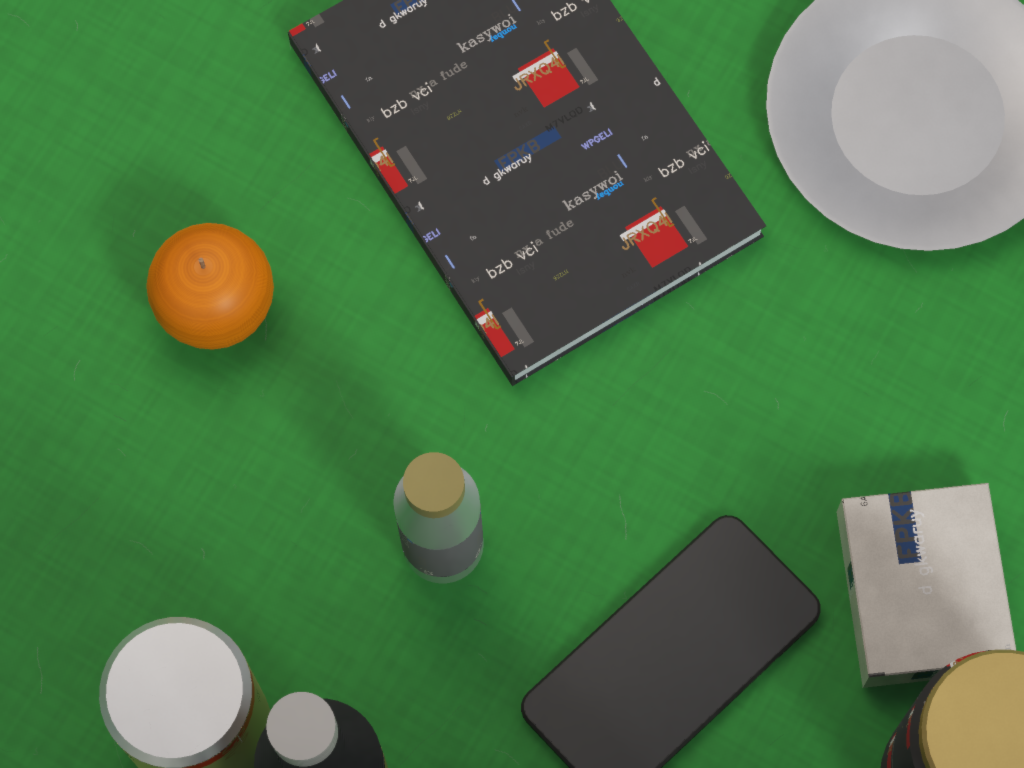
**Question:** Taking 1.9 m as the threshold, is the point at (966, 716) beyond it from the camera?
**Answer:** no

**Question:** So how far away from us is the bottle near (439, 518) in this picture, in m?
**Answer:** 1.34

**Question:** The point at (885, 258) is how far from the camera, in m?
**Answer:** 1.49

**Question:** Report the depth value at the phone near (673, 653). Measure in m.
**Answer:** 1.42

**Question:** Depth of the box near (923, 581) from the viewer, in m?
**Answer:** 1.41

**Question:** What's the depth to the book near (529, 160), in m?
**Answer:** 1.50

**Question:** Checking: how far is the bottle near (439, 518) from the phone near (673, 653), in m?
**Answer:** 0.16

